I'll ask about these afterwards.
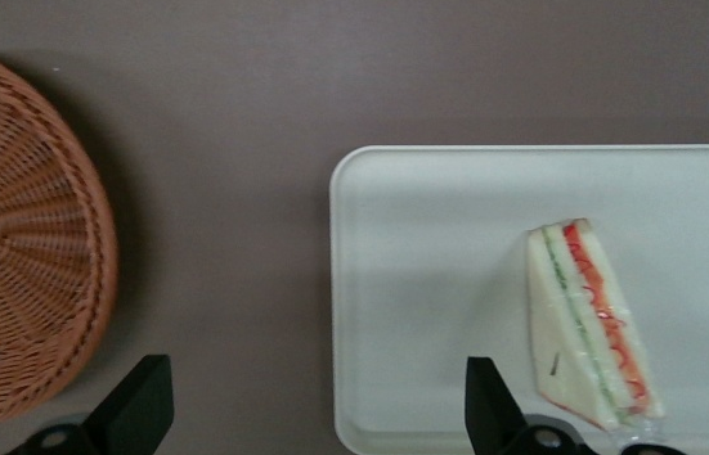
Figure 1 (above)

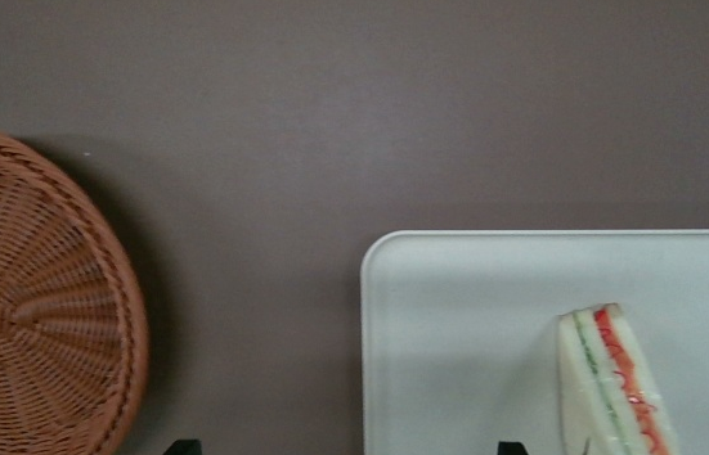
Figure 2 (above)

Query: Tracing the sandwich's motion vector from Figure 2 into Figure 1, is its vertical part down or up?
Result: up
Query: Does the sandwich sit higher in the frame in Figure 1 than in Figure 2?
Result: yes
